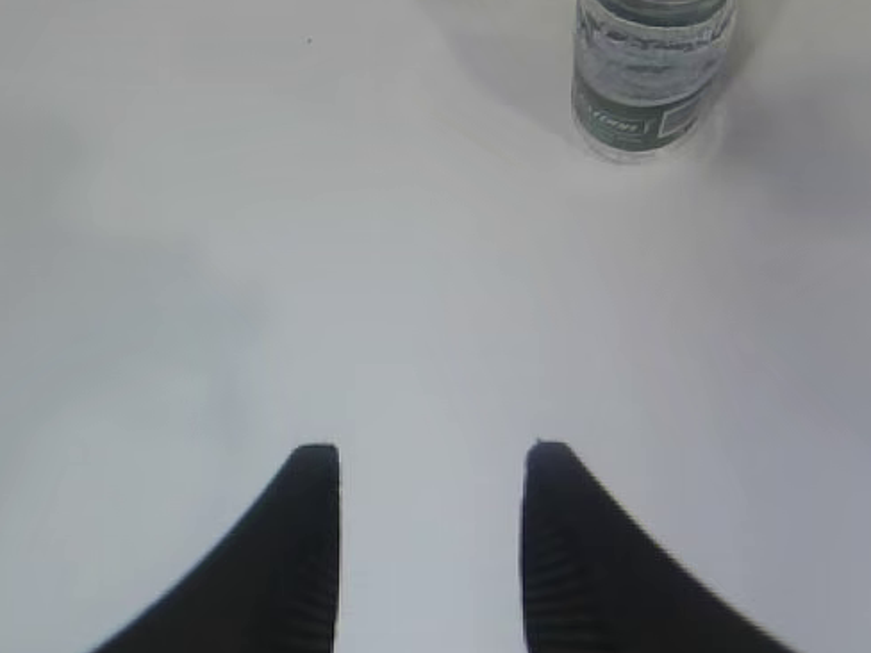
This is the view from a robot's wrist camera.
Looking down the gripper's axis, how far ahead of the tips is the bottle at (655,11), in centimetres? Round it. roughly 21 cm
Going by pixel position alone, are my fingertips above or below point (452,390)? below
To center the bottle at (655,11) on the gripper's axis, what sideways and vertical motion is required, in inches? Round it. 3 in to the right; 2 in up
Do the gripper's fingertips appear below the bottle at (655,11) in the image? yes
